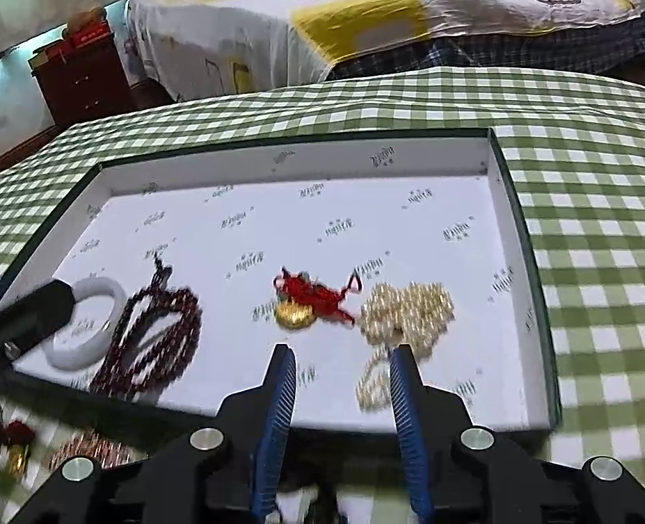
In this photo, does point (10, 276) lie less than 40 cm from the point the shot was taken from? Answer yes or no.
yes

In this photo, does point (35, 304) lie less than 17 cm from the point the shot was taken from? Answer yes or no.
yes

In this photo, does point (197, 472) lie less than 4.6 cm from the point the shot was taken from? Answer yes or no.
no

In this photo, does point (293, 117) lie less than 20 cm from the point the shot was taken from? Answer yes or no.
no

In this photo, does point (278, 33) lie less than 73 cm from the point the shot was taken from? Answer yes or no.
yes

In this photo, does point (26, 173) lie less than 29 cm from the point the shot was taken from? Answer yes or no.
no

